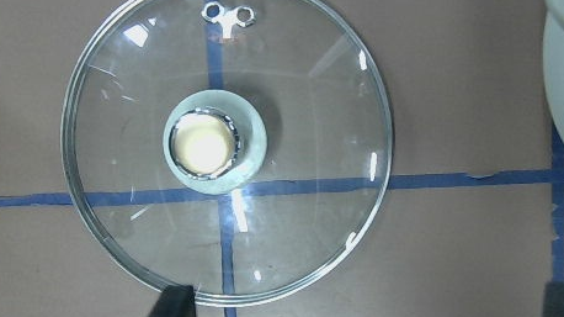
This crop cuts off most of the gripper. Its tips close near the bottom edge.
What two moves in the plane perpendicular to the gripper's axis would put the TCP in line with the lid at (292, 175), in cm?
left by 4.2, down by 2.4
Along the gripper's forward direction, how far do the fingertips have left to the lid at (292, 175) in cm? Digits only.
25.4
